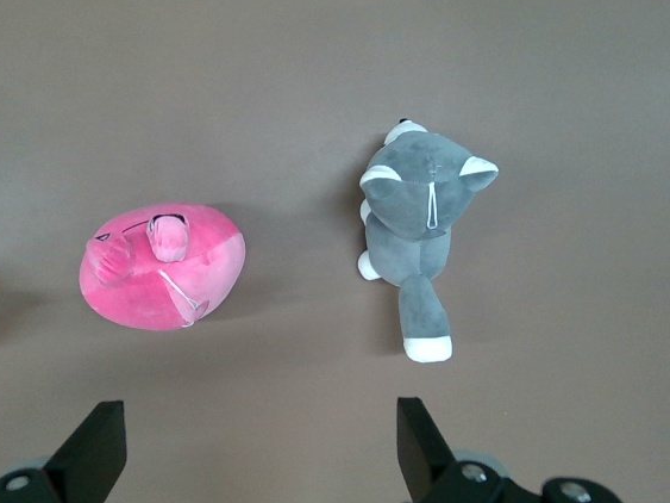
the pink toy at pixel [161, 266] width estimate (millimeters) = 174
the pink toy at pixel [161, 266] depth (from camera) (millimeters) = 462
